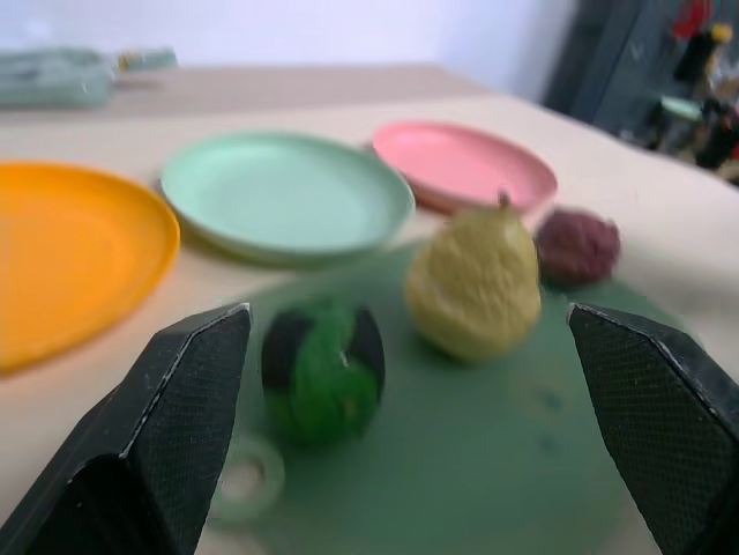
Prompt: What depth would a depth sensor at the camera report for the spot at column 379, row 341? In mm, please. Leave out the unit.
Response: 191

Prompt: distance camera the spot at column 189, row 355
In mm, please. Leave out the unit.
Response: 72

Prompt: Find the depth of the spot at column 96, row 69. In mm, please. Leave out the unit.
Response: 479

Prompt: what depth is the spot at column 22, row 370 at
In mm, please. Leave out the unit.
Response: 205

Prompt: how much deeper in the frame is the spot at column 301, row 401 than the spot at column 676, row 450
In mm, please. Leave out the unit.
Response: 101

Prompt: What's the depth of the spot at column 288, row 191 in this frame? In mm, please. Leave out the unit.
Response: 377

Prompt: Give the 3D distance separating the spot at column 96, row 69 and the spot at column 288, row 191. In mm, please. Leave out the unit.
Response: 286

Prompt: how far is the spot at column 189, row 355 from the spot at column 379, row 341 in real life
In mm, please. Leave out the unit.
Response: 124

